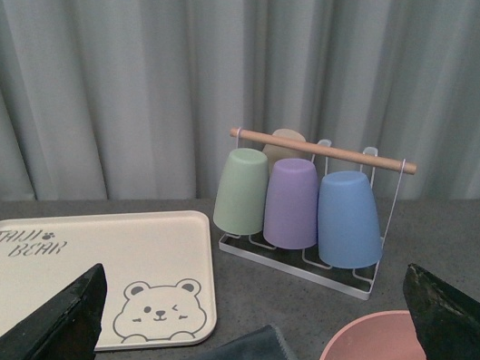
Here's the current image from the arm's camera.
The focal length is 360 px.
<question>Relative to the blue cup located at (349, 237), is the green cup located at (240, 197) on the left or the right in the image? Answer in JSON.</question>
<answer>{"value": "left"}</answer>
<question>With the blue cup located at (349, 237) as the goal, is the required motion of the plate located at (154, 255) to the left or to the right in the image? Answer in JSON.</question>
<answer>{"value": "right"}</answer>
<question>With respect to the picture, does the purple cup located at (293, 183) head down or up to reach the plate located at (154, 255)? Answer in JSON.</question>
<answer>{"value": "down"}</answer>
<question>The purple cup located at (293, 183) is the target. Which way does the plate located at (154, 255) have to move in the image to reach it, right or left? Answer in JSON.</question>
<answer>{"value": "right"}</answer>
